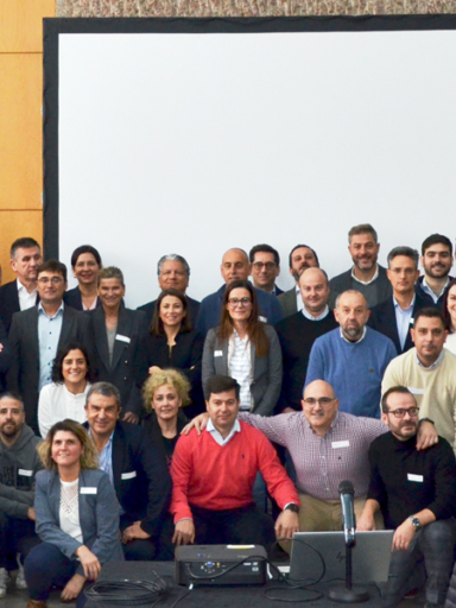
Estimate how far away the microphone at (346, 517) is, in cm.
318.8
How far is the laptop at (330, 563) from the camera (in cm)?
345.5
